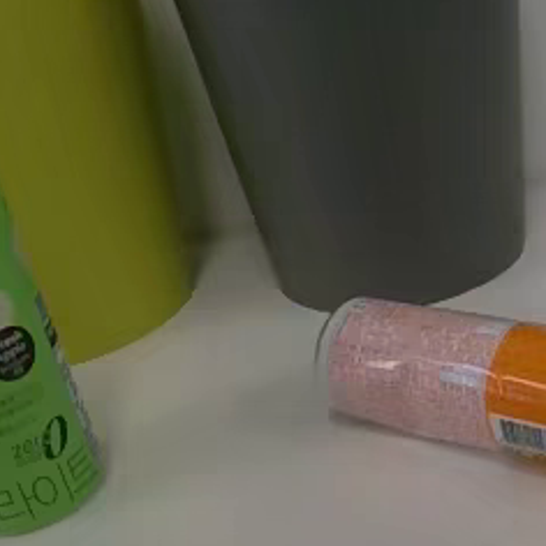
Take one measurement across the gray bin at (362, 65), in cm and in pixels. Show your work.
True span: about 16.3 cm
Opposite edges: (219, 113), (518, 53)
Apparent span = sqrt((518 - 219)^2 + (113 - 53)^2) = 305 px
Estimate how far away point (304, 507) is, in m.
0.362
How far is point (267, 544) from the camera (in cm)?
34.5
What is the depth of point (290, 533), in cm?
34.8
